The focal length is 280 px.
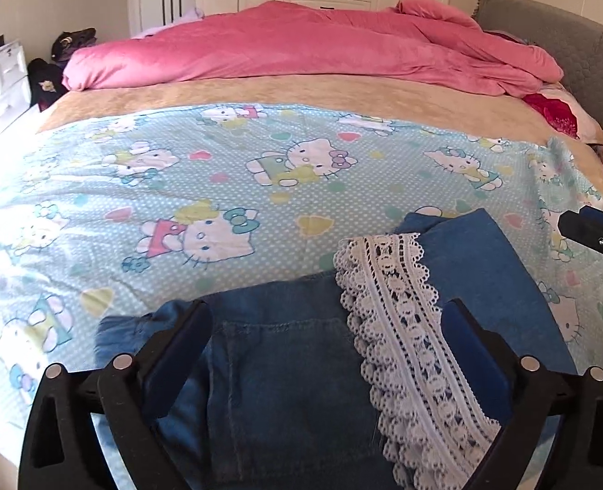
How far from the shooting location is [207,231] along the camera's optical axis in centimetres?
26.6

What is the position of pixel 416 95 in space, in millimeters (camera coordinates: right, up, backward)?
(272, 357, -571)

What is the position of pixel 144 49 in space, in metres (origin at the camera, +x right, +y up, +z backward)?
(-0.431, 0.498, -0.528)

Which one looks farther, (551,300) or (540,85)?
(540,85)

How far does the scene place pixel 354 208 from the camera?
0.961 feet

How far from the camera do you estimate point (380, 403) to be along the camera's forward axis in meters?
0.155

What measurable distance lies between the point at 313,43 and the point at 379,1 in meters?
2.198

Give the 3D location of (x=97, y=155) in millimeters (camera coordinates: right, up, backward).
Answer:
(-329, 133, -349)

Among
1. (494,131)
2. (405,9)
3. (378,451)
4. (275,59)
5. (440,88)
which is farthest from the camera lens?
(405,9)

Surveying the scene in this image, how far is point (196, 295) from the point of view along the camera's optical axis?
0.220 metres

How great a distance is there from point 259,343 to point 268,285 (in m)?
0.049

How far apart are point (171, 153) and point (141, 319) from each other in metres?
0.281

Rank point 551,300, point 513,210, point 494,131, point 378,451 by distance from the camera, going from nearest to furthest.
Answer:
point 378,451, point 551,300, point 513,210, point 494,131

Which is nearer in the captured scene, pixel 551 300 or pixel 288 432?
pixel 288 432

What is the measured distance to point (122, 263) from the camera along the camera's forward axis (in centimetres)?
23.3

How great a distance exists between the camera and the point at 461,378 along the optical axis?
0.154m

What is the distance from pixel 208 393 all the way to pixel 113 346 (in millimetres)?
62

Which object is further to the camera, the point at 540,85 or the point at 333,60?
the point at 540,85

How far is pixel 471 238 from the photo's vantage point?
23.4cm

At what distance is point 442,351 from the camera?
0.551 feet

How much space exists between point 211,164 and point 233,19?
0.671m

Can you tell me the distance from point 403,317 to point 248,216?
0.584 feet

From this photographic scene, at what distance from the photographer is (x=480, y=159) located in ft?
1.267
